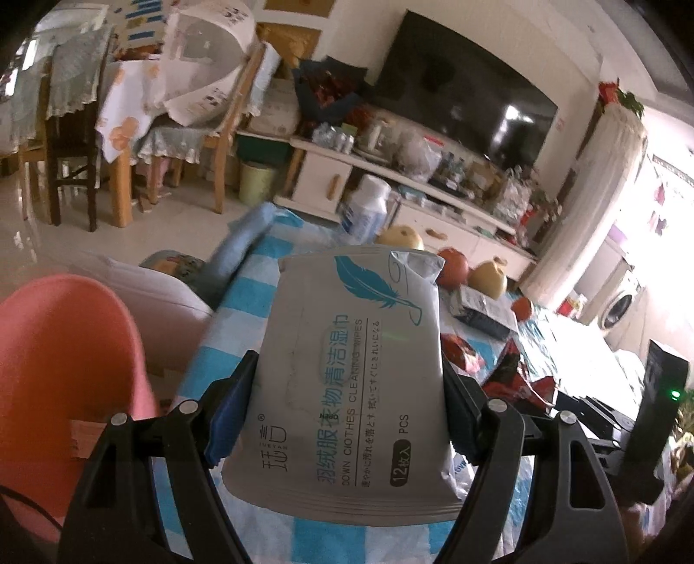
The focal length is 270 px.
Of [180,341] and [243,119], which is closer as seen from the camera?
[180,341]

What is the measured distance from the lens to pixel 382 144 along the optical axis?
126.9 cm

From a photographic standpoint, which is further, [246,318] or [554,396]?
[246,318]

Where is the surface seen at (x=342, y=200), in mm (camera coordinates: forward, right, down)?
(1396, -2, -448)

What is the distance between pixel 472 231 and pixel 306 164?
1025 millimetres

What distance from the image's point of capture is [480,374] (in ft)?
1.011

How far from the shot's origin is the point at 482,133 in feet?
4.299

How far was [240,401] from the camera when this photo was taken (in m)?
0.085

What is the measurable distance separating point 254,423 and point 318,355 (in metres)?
0.037

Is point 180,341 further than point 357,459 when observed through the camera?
Yes

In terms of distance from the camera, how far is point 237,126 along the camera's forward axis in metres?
1.197

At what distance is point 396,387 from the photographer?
89mm

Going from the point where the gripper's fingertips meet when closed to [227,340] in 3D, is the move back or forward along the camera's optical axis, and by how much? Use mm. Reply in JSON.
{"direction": "forward", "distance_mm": 103}

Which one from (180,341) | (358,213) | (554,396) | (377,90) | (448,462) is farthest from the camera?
(377,90)

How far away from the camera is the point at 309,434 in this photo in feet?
0.268

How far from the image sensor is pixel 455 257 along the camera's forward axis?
43.3 centimetres

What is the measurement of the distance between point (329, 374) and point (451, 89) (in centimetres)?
170.7

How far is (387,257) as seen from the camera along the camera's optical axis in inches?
4.97

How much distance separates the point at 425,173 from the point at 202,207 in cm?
121.4

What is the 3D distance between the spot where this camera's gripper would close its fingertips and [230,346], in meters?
0.145

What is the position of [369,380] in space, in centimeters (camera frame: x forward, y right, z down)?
(9.2, 1.0, 3.5)

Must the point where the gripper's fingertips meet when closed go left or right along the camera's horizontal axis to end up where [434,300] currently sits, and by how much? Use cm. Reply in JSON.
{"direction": "right", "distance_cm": 4.2}

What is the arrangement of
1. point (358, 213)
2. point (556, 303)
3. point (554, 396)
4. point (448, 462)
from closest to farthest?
1. point (448, 462)
2. point (554, 396)
3. point (358, 213)
4. point (556, 303)

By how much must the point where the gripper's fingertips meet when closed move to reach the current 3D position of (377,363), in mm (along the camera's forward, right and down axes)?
(-35, 13, -5)

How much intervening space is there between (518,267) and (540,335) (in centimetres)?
142.1

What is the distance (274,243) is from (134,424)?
351 mm

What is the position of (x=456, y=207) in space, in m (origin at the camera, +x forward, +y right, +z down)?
(1.445, 0.683, -0.456)
